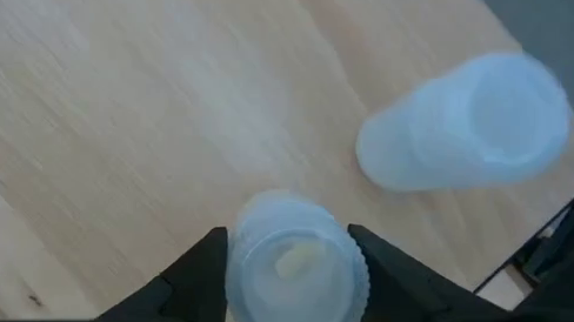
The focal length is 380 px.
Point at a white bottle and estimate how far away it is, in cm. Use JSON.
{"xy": [473, 132], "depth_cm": 9.4}
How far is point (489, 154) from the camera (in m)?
0.091
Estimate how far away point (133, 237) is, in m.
0.143
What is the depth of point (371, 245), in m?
0.091
